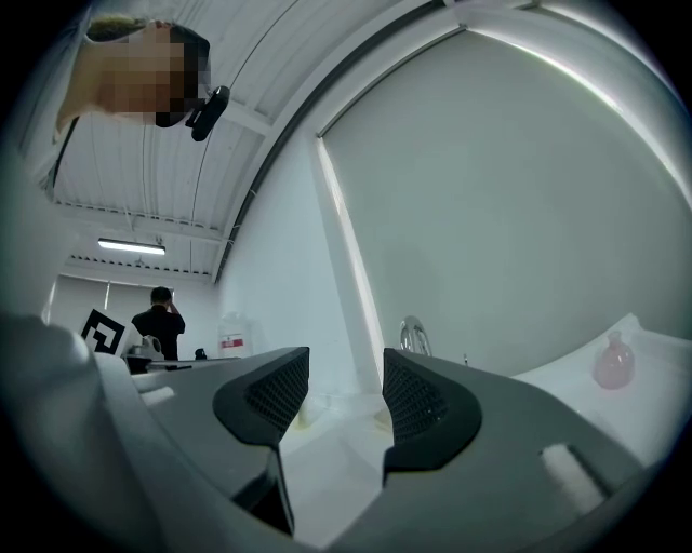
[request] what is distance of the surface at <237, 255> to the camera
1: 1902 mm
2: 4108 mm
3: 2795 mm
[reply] 1
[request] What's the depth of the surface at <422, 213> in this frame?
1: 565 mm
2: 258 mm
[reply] 1
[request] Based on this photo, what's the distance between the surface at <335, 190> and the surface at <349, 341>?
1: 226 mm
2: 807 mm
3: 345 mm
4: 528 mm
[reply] 2
